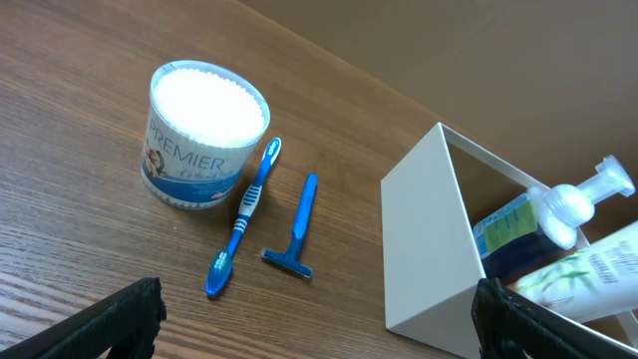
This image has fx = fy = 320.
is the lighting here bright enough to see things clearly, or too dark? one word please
bright

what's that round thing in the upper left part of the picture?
it's a white and blue tub marked premier, filled with lots of small white tips.

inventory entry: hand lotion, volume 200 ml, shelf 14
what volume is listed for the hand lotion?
the listed volume is 200 ml.

Next: the thin blue plastic razor seen at <297, 224> or the printed label seen at <189, 160>, which is closer to the camera? Reply in plain English.
The printed label.

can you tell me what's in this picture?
a wooden table with a round tub marked premier, a blue toothbrush, a blue razor and a white box holding a pump bottle and another white container.

